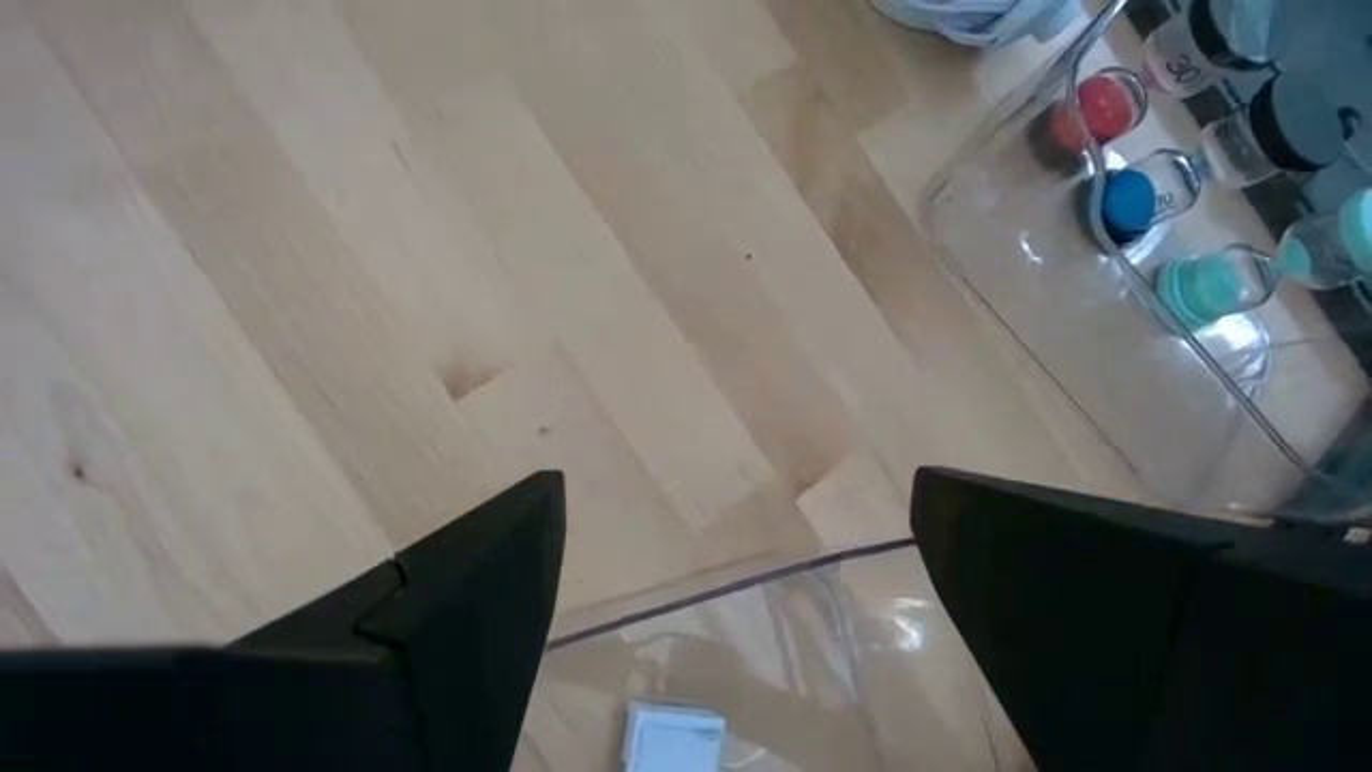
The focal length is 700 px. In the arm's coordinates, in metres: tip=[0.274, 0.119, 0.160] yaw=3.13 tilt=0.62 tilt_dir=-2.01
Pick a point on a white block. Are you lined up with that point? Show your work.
White block: at (684, 736)
Where the gripper would land if lowered vertically: (583, 517)
Offset right in the image ≈ 0.037 m
Offset up in the image ≈ -0.080 m
Image right, in the arm's axes = (cos(yaw), sin(yaw)) = (cos(3.13), sin(3.13)) = (-1.000, 0.012)
Image up, in the arm's axes = (-sin(yaw), cos(yaw)) = (-0.012, -1.000)
Move = offset right · image right + offset up · image up = 0.037 · (-1.000, 0.012) + (-0.080) · (-0.012, -1.000) = (-0.036, 0.080) m
Goal = tip + move = (0.274, 0.119) + (-0.036, 0.080) = (0.238, 0.199) m
Distance to move = √((-0.036)² + 0.080²) = 0.088 m
Lined up (within 0.02 m)? 0.088 ≥ 0.02, so no
